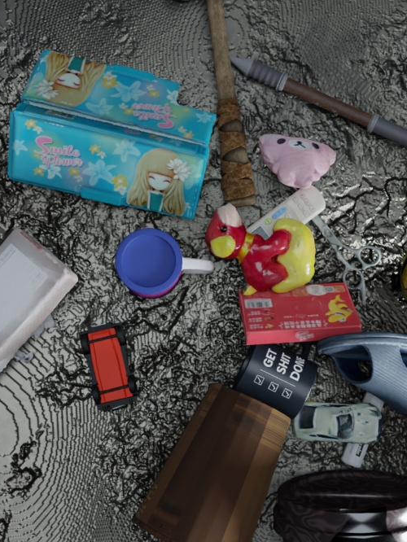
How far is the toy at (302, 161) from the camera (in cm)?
90.4
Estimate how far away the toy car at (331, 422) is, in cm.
87.7
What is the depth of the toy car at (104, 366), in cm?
86.2
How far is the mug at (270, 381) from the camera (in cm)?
87.9
